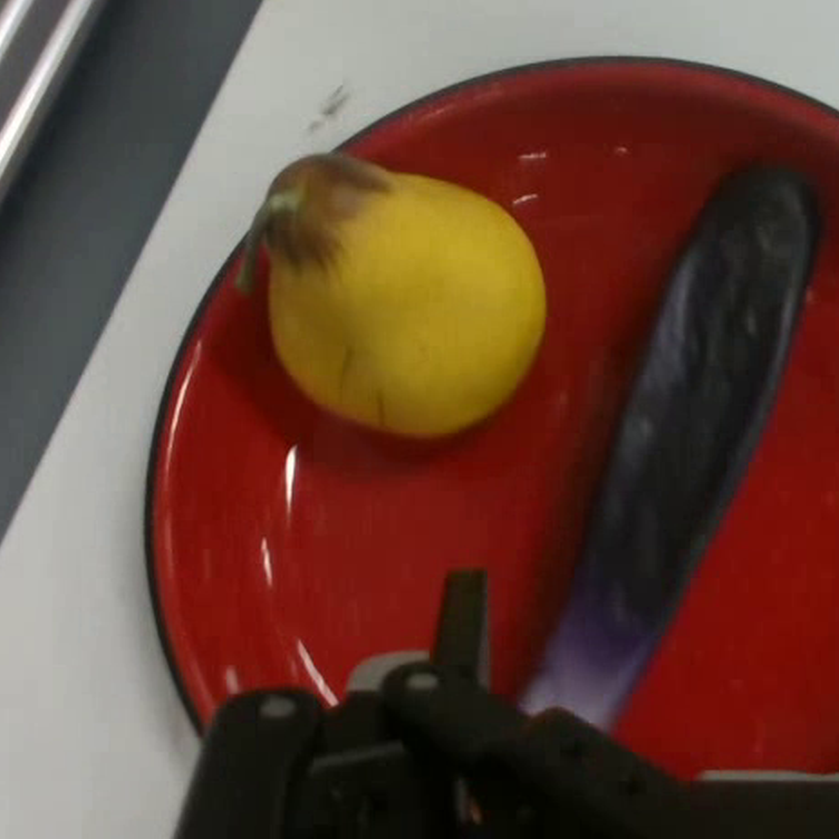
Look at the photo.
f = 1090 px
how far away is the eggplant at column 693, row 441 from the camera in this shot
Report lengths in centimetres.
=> 29.9 cm.
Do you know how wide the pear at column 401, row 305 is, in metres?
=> 0.084 m.
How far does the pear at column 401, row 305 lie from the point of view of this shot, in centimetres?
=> 28.2 cm.
